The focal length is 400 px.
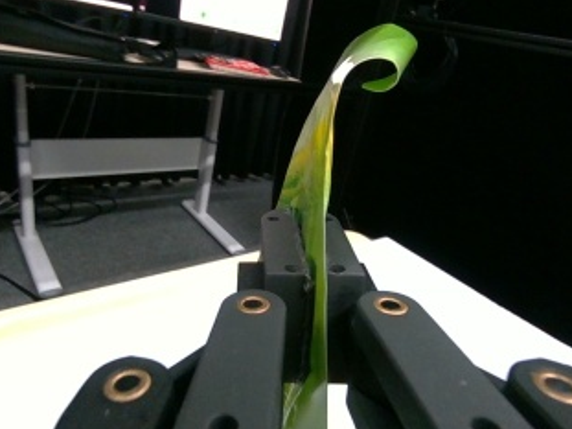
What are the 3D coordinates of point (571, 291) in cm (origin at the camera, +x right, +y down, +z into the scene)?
(74.6, 20.3, 108.8)

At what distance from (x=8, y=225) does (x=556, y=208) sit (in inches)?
74.14

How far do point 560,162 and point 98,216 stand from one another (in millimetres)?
1687

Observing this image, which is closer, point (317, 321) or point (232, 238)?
point (317, 321)

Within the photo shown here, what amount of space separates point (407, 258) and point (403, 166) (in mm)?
995

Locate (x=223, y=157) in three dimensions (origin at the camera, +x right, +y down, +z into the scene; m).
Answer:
(-0.364, -0.329, 2.293)

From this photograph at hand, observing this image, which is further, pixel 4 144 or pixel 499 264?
pixel 4 144

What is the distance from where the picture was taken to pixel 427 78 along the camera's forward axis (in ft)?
4.469

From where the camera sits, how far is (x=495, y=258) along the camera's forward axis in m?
1.237

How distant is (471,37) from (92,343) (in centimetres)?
132.2

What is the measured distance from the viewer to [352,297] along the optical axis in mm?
80

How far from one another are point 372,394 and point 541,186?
1268 millimetres

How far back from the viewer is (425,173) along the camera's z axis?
1.408 m

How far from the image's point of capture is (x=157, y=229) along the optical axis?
5.716 feet

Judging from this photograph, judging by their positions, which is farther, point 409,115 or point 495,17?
point 409,115

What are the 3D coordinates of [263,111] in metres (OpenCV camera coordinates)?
(-0.129, -0.585, 2.269)

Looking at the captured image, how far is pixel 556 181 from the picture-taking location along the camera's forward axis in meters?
1.105

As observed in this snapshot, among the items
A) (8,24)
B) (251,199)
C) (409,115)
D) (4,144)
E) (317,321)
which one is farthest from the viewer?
(251,199)

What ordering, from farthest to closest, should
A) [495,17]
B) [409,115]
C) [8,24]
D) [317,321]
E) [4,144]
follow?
[4,144]
[409,115]
[495,17]
[8,24]
[317,321]

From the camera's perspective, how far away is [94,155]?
1509 millimetres

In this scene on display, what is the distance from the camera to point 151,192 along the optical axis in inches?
80.02

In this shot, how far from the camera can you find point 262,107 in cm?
225.0

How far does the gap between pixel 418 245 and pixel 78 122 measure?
1431 mm
